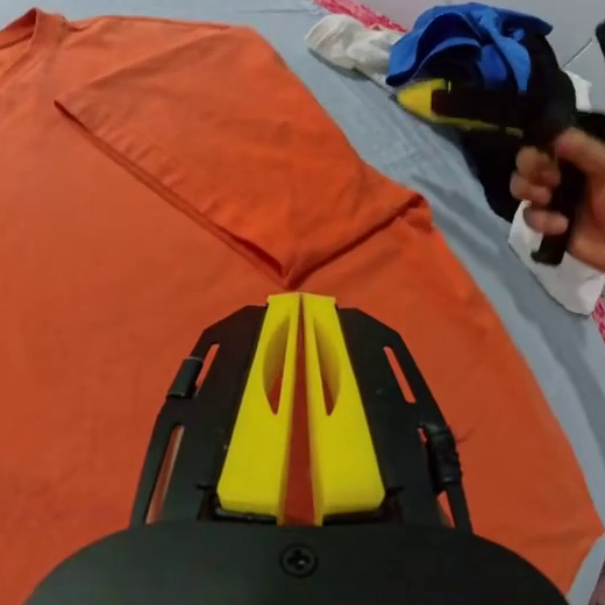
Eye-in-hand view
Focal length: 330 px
Between point (158, 255) and point (481, 136), which is nearer the lens? point (158, 255)
Between point (483, 374) and point (475, 198), which is nearer the lens? point (483, 374)
Between point (365, 546) and point (468, 196), which is nearer the lens? point (365, 546)
please estimate depth for point (518, 495)
(Unit: inches) Number only. 8.2
